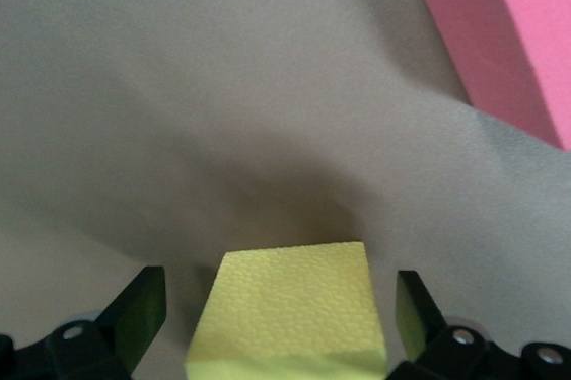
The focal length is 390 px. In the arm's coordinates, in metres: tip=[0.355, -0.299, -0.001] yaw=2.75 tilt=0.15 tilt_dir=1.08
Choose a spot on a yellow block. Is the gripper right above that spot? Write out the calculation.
Yellow block: pixel (290, 313)
Going straight down, the gripper lands at: (283, 278)
Error right in the picture ≈ 0.007 m
Error up in the picture ≈ 0.016 m, after correcting for the viewing angle (in raw pixels, the point is below the landing spot)
Picture right, in the arm's axes = (cos(yaw), sin(yaw)) = (cos(2.75), sin(2.75)) = (-0.924, 0.382)
Picture up, in the arm's axes = (-sin(yaw), cos(yaw)) = (-0.382, -0.924)
Move = error right · picture right + error up · picture up = 0.007 · (-0.924, 0.382) + 0.016 · (-0.382, -0.924) = (-0.013, -0.012) m
Goal = tip + move = (0.355, -0.299) + (-0.013, -0.012) = (0.342, -0.311) m
Distance to move = √((-0.013)² + (-0.012)²) = 0.018 m
Lined up (within 0.02 m)? 0.018 < 0.02, so yes
